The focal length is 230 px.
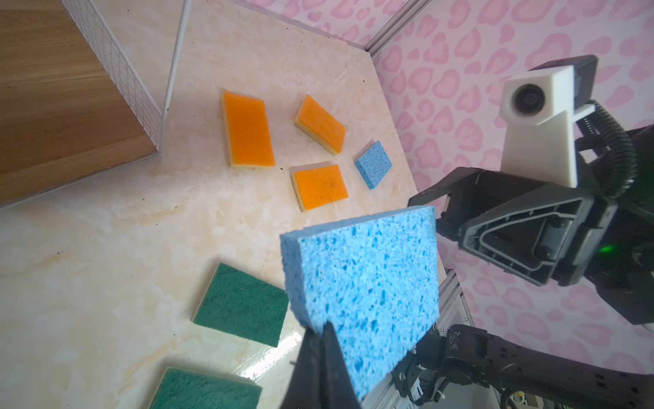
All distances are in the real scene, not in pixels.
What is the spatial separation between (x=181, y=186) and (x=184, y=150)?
50 millimetres

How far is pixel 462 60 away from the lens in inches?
24.19

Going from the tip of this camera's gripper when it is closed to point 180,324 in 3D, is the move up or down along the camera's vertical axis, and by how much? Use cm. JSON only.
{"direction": "down", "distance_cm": 8.2}

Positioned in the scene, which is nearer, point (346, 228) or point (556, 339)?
point (346, 228)

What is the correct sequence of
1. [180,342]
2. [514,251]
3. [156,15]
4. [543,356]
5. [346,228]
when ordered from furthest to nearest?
[543,356] > [156,15] > [180,342] > [514,251] > [346,228]

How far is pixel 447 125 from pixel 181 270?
737 millimetres

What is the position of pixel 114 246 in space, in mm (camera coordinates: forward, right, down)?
(251, -224, 43)

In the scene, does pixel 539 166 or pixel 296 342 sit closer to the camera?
pixel 539 166

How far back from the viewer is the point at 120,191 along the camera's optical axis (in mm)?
265

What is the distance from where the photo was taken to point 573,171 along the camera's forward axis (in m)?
0.16

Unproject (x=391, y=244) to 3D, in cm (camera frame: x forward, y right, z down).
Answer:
(11.5, 3.7, 1.9)

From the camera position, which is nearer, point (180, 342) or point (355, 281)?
point (355, 281)

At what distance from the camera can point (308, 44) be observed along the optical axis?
0.55 metres

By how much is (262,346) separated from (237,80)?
0.40 metres

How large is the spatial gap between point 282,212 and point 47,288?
0.27 metres

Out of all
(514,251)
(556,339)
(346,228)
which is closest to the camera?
(346,228)

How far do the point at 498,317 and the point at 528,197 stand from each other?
2.394ft

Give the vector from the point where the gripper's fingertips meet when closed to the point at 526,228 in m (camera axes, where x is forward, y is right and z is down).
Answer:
(0.069, 0.150, -0.035)

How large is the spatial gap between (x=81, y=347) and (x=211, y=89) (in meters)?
0.34

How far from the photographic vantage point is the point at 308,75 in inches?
20.58

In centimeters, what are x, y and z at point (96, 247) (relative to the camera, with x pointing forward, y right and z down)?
(24.2, -23.5, 4.3)

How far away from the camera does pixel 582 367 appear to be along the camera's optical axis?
0.34 meters

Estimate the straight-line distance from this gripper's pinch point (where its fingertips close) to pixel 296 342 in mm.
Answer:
300

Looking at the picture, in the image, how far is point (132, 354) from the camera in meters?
0.24

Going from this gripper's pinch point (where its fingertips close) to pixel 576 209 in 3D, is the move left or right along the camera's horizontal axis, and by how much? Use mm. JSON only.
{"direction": "right", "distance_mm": 168}

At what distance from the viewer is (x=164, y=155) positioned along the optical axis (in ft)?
0.99

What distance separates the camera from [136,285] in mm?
254
